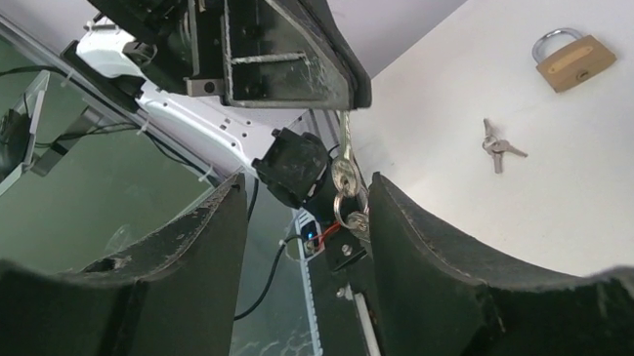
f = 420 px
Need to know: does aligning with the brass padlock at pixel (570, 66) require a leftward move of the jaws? No.
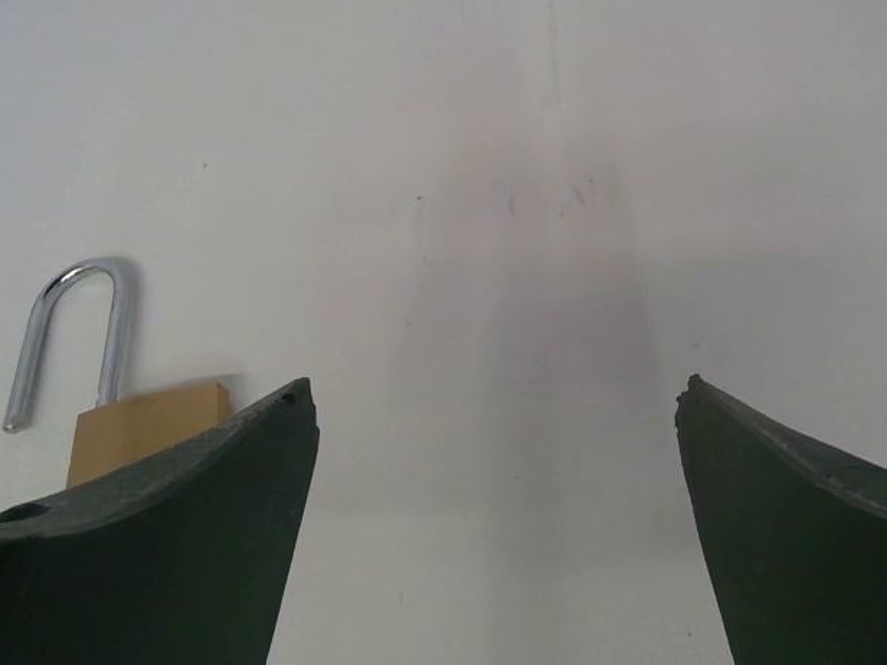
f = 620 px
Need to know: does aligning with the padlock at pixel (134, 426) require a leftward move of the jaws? Yes.
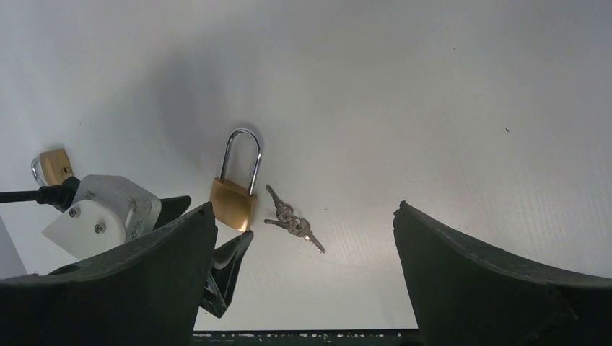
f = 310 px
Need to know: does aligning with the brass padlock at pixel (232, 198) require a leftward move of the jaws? Yes.
